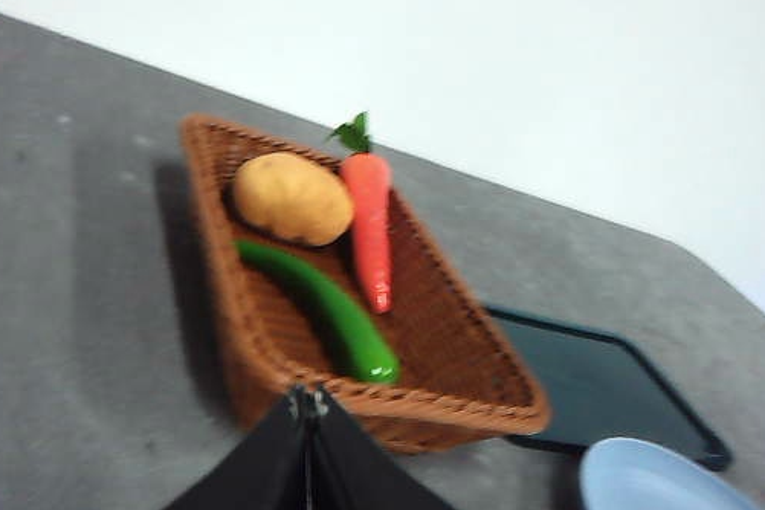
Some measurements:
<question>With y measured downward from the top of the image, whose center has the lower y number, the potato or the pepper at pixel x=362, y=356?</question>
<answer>The potato</answer>
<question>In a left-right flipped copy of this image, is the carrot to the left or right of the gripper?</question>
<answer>Left</answer>
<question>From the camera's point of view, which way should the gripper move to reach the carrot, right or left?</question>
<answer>Right</answer>
